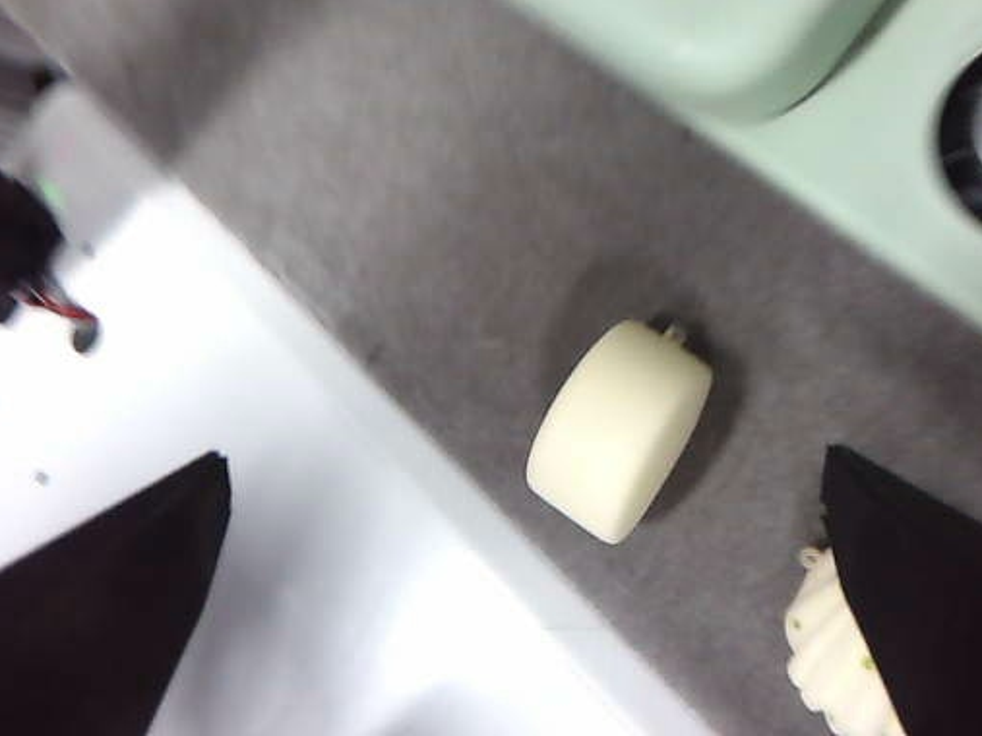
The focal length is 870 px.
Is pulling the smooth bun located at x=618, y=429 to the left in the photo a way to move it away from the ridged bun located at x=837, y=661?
yes
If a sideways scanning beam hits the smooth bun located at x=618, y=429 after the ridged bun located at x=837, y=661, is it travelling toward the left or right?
left
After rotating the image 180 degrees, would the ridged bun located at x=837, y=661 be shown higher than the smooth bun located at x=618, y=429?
yes
